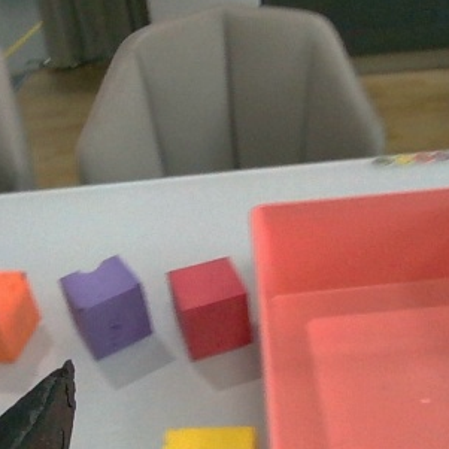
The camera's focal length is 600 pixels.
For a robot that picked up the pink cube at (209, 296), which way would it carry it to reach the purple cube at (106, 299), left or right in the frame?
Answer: left
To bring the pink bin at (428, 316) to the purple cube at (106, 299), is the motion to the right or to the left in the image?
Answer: left
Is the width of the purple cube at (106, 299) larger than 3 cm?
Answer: yes
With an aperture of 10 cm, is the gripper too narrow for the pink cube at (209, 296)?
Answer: no
